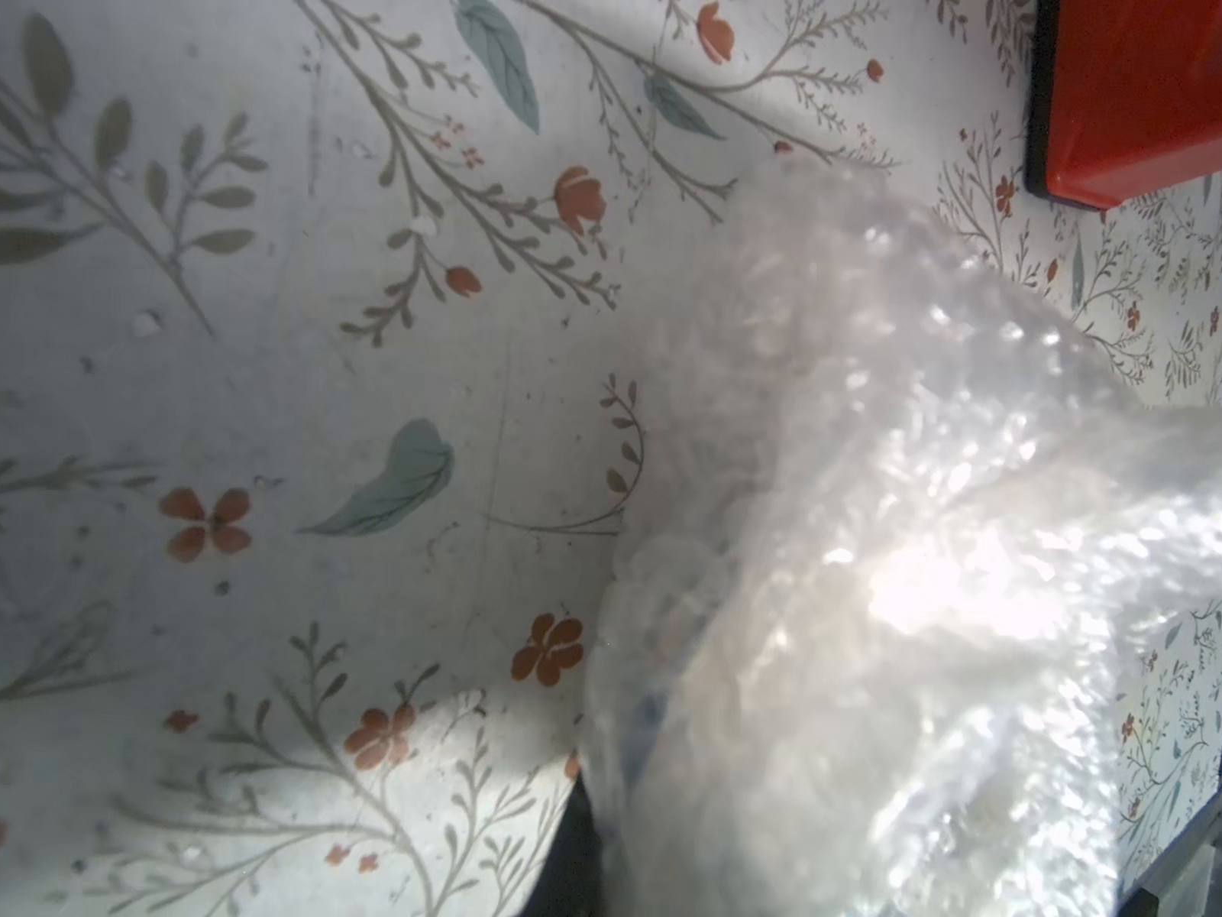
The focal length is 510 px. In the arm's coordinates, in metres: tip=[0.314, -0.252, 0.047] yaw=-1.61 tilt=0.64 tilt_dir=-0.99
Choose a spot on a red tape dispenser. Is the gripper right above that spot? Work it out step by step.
Red tape dispenser: pixel (1166, 102)
Spot straight below the gripper: (574, 671)
Gap right in the picture ≈ 0.188 m
Gap up in the picture ≈ 0.146 m
Picture right, in the arm's axes = (cos(yaw), sin(yaw)) = (cos(-1.61), sin(-1.61)) = (-0.039, -0.999)
Picture up, in the arm's axes = (-sin(yaw), cos(yaw)) = (0.999, -0.039)
Move = gap right × picture right + gap up × picture up = 0.188 × (-0.039, -0.999) + 0.146 × (0.999, -0.039) = (0.139, -0.194) m
Goal = tip + move = (0.314, -0.252) + (0.139, -0.194) = (0.453, -0.446) m
Length of the move = √(0.139² + (-0.194)²) = 0.239 m
Lined up (within 0.02 m)? 0.239 ≥ 0.02, so no
